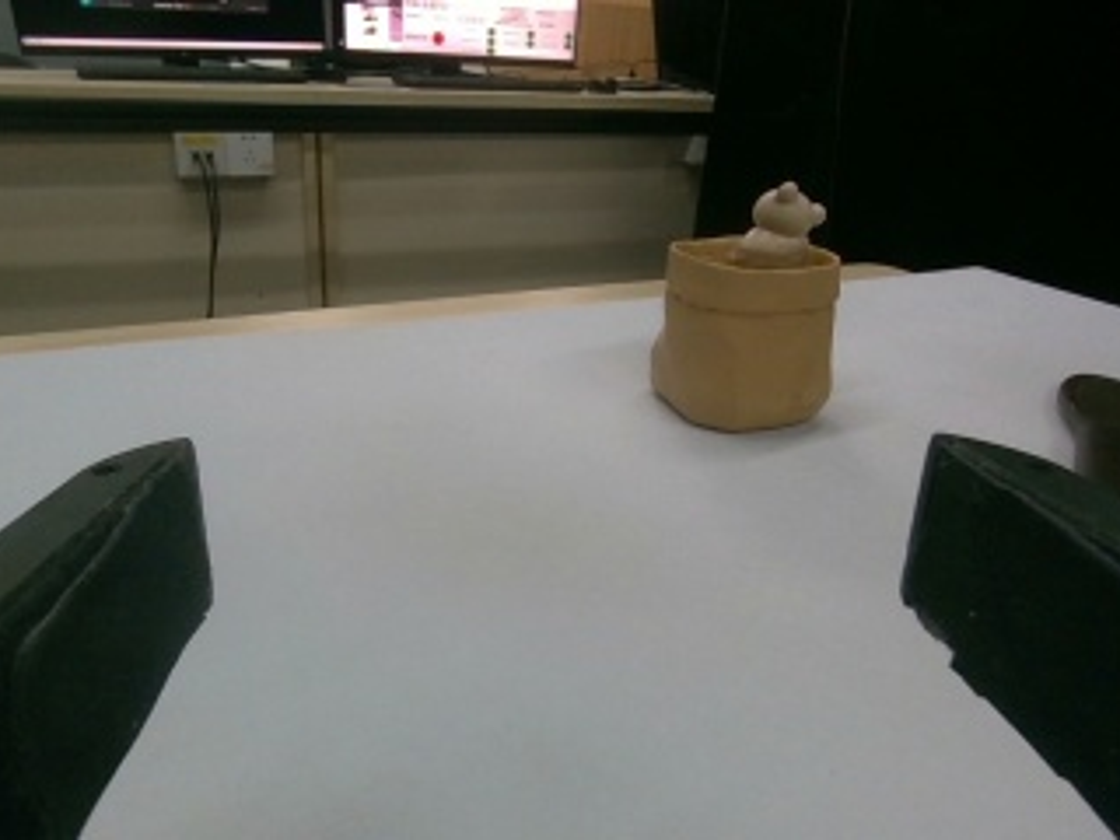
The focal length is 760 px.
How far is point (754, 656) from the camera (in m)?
0.224
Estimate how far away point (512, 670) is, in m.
0.215
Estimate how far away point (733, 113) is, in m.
1.412
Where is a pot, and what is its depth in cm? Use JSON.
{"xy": [747, 330], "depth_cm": 33.0}
